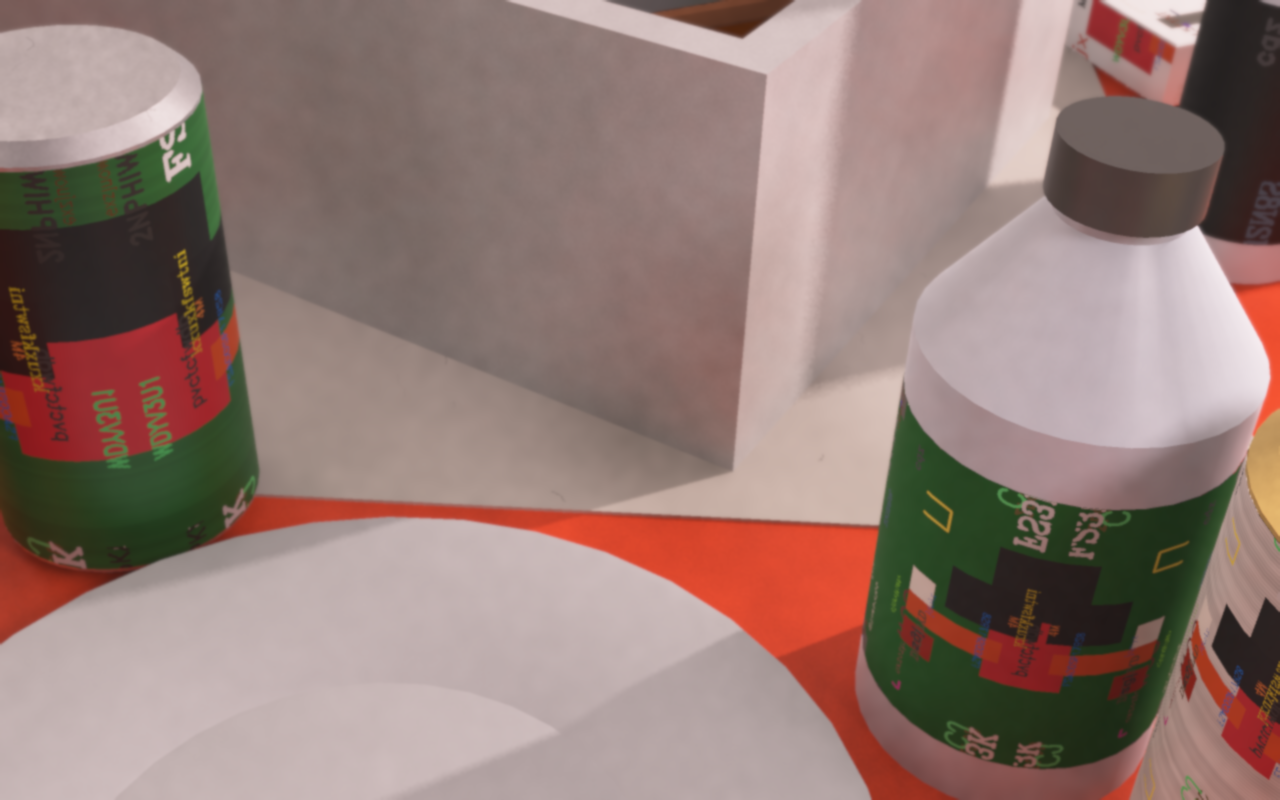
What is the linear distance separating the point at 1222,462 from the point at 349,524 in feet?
0.685

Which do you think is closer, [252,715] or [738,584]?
[252,715]

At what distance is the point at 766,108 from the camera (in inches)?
14.67

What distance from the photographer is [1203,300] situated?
0.290 m

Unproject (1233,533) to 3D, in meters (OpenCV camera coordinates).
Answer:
(0.099, 0.022, 0.263)

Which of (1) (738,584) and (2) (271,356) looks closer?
(1) (738,584)

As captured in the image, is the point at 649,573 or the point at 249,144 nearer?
the point at 649,573

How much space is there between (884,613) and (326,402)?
0.618 feet

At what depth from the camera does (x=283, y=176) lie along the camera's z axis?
1.558 feet

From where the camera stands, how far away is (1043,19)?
0.562 metres

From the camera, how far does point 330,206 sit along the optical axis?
0.471 meters

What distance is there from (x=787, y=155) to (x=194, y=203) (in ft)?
0.471

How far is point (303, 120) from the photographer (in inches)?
18.01

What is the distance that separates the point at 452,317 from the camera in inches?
18.40

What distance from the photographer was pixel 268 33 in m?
0.447

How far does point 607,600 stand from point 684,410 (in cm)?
7.5

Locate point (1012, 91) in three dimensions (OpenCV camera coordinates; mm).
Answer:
(132, -109, 558)

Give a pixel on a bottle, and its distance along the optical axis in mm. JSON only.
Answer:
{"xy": [1060, 470], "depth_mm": 292}
